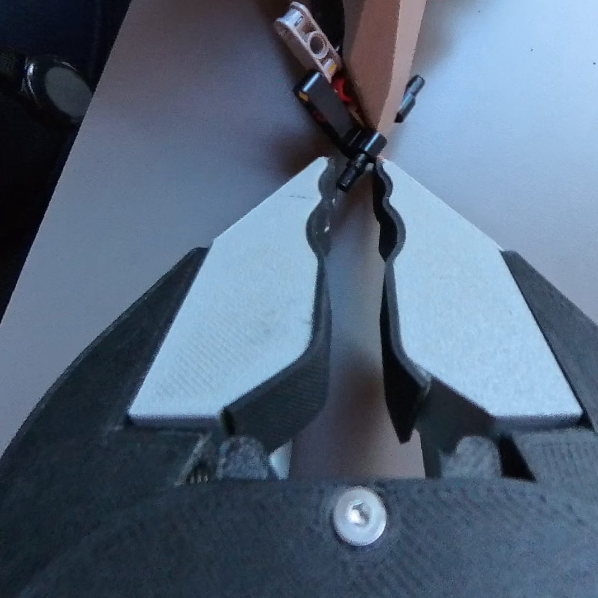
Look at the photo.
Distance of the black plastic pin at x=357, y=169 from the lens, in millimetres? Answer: 132 mm.
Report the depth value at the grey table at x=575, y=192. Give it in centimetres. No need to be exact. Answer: 14 cm.
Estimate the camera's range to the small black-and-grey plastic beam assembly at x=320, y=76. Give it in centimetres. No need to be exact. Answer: 12 cm.
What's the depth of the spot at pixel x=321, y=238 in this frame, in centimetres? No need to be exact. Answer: 11 cm.
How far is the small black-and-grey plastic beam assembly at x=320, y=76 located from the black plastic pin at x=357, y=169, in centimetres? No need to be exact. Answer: 3 cm.
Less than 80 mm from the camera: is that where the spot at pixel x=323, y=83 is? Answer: No.
